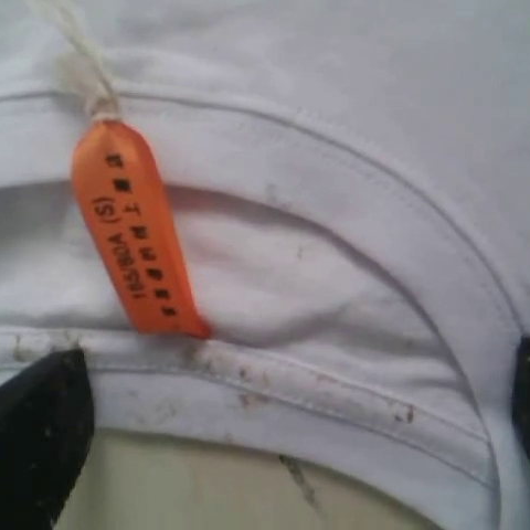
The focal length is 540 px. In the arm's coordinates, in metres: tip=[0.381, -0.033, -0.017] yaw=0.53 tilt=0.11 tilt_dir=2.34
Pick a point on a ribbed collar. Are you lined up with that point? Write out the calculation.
Ribbed collar: pixel (387, 210)
Where the gripper would land: (302, 385)
Gap right in the picture ≈ 0.017 m
Gap up in the picture ≈ 0.040 m
Picture right, in the arm's axes = (cos(yaw), sin(yaw)) = (cos(0.53), sin(0.53)) = (0.863, 0.506)
Picture up, in the arm's axes = (-sin(yaw), cos(yaw)) = (-0.506, 0.863)
Move = gap right × picture right + gap up × picture up = 0.017 × (0.863, 0.506) + 0.040 × (-0.506, 0.863) = (-0.006, 0.043) m
New position = tip + move = (0.381, -0.033) + (-0.006, 0.043) = (0.375, 0.010) m
Distance to move = √((-0.006)² + 0.043²) = 0.043 m
Lined up (within 0.02 m)? 0.043 ≥ 0.02, so no
